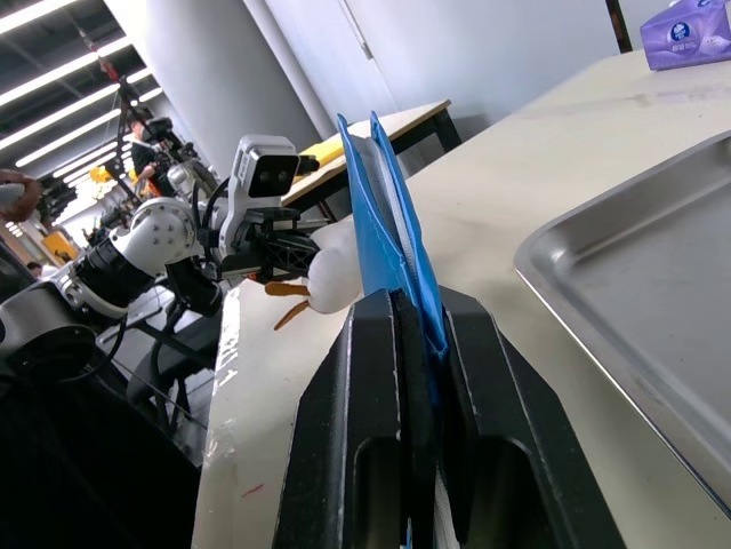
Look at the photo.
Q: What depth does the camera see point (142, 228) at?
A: 15.9 in
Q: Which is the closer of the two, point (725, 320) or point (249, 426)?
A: Point (725, 320)
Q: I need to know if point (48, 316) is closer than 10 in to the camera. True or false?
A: False
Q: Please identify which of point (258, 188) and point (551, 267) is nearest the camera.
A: Point (551, 267)
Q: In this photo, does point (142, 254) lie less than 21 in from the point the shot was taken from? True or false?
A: True
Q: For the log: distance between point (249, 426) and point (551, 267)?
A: 10.4 in
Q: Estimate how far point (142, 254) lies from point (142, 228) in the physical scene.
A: 1.0 in
